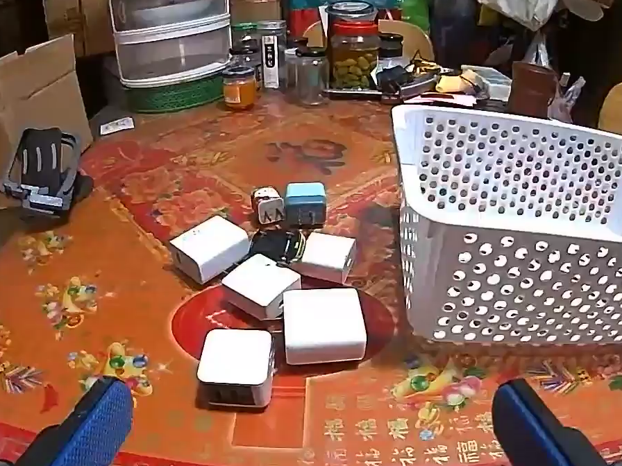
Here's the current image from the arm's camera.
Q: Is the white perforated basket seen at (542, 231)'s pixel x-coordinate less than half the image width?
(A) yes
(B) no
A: B
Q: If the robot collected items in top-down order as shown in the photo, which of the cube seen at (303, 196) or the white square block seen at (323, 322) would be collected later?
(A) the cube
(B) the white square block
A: B
